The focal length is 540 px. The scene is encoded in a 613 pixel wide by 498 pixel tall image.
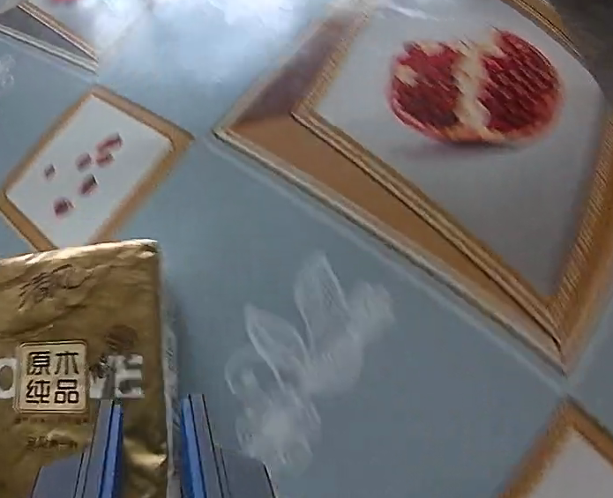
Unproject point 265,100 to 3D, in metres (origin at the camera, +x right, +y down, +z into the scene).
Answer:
(-0.013, -0.052, 0.186)

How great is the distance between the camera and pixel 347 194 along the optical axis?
0.534ft

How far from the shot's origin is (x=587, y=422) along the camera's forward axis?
0.121m

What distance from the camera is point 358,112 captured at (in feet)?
0.577

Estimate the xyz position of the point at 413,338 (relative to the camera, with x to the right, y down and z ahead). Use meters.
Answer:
(0.029, 0.023, 0.140)

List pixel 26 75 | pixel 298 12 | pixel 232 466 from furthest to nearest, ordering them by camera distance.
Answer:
1. pixel 26 75
2. pixel 298 12
3. pixel 232 466

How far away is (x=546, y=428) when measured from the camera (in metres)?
0.123

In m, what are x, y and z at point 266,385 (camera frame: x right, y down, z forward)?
(-0.010, 0.036, 0.142)

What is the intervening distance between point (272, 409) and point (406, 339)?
39 millimetres

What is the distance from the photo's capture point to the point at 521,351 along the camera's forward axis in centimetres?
13.3

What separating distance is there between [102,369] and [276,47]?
0.445ft

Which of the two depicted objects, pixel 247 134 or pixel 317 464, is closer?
pixel 317 464

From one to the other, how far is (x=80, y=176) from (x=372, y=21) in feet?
0.414

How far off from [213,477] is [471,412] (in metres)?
0.071

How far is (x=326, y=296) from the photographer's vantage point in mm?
150

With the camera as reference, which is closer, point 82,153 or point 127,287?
point 127,287

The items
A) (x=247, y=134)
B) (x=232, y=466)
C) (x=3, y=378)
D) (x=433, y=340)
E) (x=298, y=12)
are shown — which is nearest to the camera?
(x=232, y=466)

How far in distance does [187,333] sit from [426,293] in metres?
0.069

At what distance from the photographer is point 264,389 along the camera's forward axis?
0.142 m

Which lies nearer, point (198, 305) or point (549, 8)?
point (198, 305)

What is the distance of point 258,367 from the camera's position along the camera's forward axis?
0.145 m

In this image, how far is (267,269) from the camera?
158 mm

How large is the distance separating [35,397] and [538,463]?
126 millimetres
